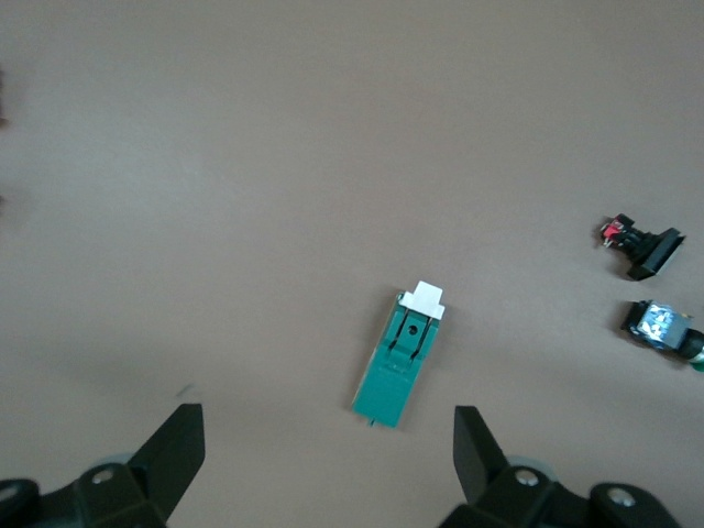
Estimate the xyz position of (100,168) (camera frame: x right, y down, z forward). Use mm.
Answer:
(-269, -105, 446)

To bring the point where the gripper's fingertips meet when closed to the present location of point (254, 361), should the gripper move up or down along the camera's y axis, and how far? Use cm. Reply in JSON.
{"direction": "down", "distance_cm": 2.9}

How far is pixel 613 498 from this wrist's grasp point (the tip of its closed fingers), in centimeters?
9.8

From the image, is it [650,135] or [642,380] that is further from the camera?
[650,135]

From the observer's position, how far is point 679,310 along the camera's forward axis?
16.74 inches

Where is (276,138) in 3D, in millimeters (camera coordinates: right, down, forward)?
(-83, -138, 448)

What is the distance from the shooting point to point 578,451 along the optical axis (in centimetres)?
41.1

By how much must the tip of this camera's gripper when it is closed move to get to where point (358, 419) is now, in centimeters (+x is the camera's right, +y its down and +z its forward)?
(1.3, 8.5, 25.0)

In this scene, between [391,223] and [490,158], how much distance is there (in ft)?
0.411

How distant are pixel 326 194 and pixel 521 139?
214mm

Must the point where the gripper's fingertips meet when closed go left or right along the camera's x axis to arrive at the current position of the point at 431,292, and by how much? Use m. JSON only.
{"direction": "right", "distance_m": 0.078}

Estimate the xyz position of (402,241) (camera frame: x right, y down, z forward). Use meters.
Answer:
(0.047, -0.028, 0.435)

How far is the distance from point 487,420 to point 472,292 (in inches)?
4.97

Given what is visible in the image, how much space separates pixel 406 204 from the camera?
1.441 ft

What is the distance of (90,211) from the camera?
44.1cm

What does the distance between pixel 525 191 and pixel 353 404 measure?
10.82 inches

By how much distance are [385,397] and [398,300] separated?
0.089 meters

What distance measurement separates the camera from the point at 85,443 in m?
0.413

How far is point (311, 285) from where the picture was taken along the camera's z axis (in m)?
0.430

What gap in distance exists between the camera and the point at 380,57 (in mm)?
458

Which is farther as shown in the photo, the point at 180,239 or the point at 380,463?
the point at 180,239

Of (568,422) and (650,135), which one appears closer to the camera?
(568,422)

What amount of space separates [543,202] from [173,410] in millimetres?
428

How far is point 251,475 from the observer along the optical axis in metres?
0.408

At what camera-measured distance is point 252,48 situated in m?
0.461
